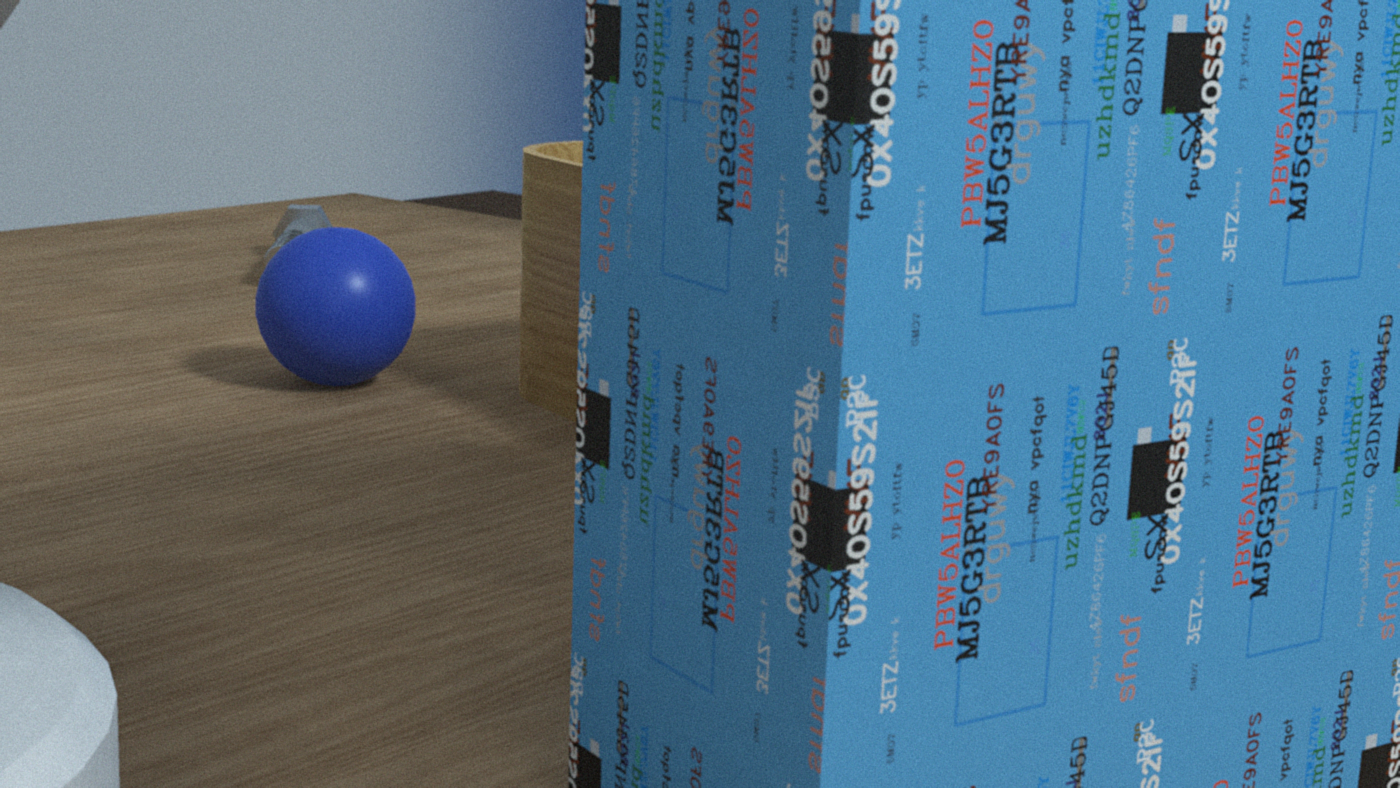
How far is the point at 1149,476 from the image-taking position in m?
0.28

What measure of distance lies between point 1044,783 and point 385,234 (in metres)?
0.59

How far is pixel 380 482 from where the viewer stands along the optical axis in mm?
484

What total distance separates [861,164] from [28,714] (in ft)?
0.39

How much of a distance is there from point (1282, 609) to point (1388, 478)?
2.6 cm

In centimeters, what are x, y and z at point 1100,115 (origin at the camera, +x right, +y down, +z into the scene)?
(5.0, -3.4, 26.2)

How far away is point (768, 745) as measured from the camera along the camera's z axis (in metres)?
0.27

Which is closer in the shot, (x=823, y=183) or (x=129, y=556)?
(x=823, y=183)

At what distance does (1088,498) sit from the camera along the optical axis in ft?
0.90

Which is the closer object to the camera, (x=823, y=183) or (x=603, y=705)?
(x=823, y=183)

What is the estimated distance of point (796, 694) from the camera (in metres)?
0.26

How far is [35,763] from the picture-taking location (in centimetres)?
24.1

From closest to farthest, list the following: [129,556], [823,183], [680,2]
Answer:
[823,183] < [680,2] < [129,556]

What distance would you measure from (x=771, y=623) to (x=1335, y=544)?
9.2cm

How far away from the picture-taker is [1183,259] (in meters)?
0.28

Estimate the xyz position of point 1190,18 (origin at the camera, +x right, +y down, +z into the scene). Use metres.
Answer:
(0.062, -0.047, 0.267)

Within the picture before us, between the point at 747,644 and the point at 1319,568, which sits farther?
the point at 1319,568

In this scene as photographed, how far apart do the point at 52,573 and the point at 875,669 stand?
8.33 inches

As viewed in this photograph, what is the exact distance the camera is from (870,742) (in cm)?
26.3

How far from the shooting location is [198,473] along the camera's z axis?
1.594 ft

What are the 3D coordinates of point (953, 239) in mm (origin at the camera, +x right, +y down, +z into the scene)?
(30, -18, 253)

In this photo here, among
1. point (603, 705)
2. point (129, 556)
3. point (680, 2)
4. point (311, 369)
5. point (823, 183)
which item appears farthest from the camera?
point (311, 369)

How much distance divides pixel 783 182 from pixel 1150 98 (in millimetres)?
50
